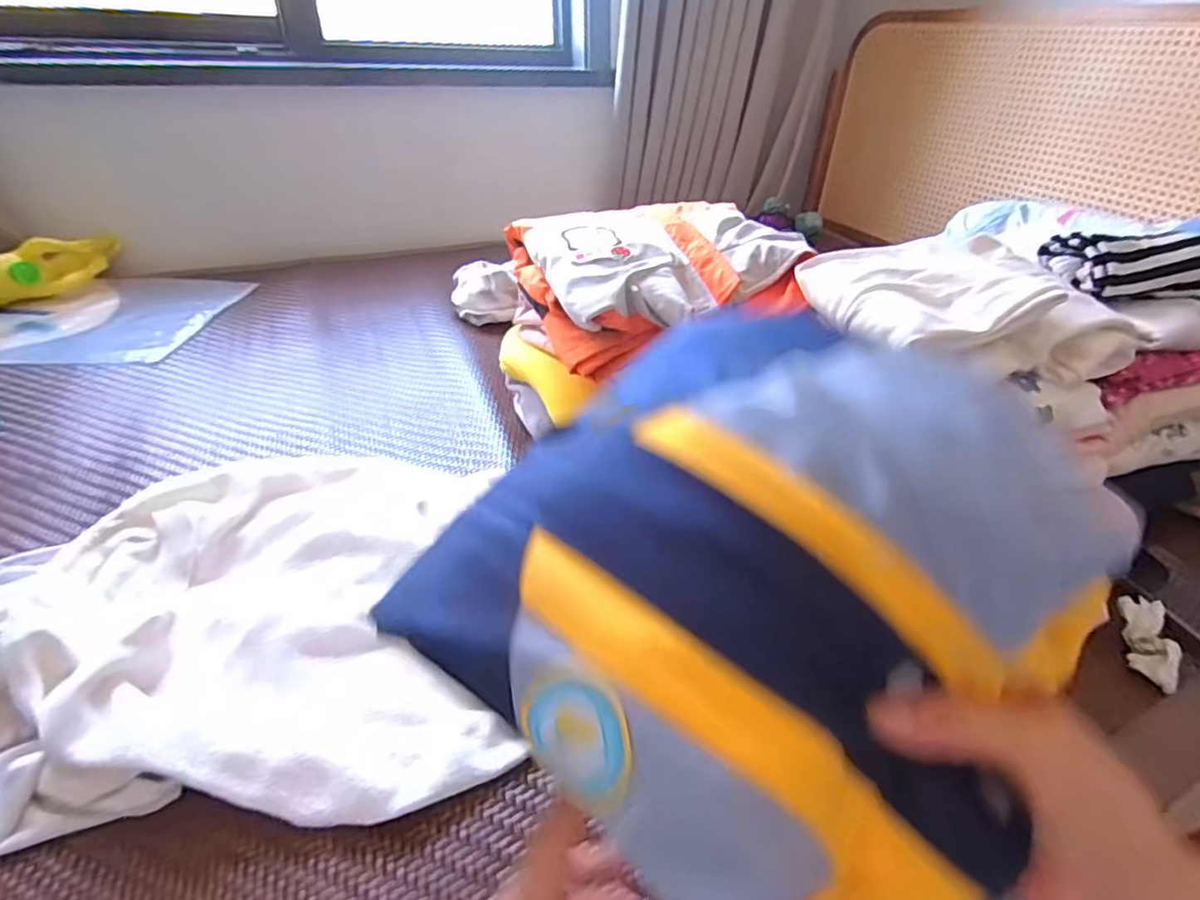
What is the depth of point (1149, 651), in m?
0.487
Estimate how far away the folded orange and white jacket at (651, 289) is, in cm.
65.3
